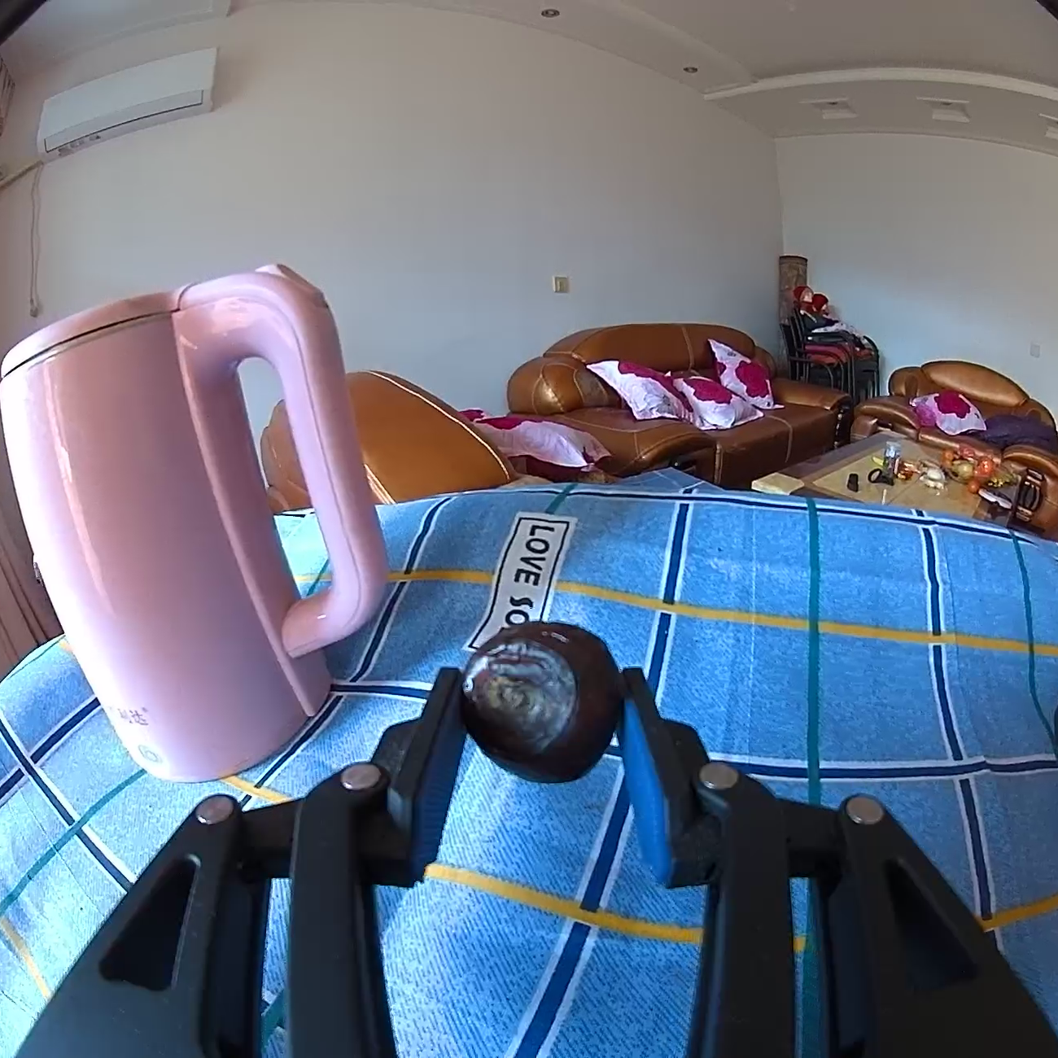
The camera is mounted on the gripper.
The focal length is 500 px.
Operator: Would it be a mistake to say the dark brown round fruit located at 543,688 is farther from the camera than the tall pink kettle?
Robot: Yes
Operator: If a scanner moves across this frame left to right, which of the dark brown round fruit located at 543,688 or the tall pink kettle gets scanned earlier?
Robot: The tall pink kettle
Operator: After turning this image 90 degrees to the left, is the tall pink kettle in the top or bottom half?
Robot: Bottom
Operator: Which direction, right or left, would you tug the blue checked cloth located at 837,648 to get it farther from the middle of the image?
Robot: Right
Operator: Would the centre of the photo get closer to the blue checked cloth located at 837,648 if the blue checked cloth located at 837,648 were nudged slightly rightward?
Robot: No
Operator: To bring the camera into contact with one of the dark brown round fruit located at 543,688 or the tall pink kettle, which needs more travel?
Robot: The tall pink kettle
